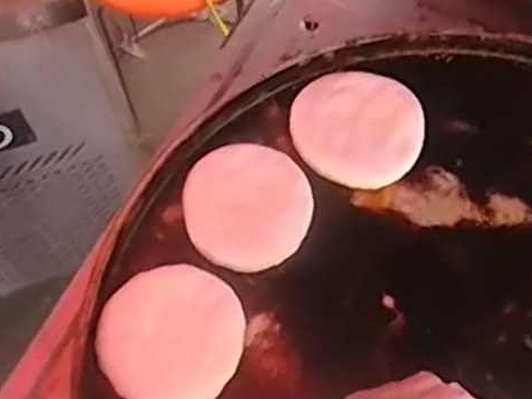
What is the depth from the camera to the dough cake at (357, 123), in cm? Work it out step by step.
Opposite edges: (288, 128), (425, 128)
Physical size across the line of sight ≈ 11.9 cm
Apparent size = 425 - 288 = 137 px
Focal length ≈ 750 px
Distance = focal length × physical size / apparent size = 750 × 11.9 / 137 = 65.1 cm
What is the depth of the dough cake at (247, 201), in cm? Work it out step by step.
Opposite edges: (181, 207), (313, 207)
Physical size across the line of sight ≈ 10.9 cm
Apparent size = 313 - 181 = 132 px
Distance = focal length × physical size / apparent size = 750 × 10.9 / 132 = 61.9 cm
